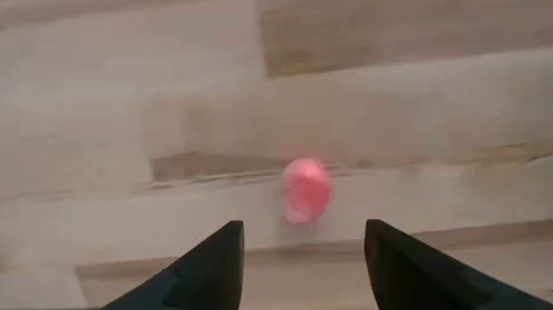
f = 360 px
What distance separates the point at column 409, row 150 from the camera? Depth: 18.1 cm.
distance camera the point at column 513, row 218 Looks like 19.0 cm.
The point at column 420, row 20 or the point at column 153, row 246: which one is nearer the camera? The point at column 420, row 20, by the look of it.
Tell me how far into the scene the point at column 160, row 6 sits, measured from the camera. Maybe 16.4 cm.
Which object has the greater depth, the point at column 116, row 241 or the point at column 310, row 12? The point at column 116, row 241 is the more distant one.
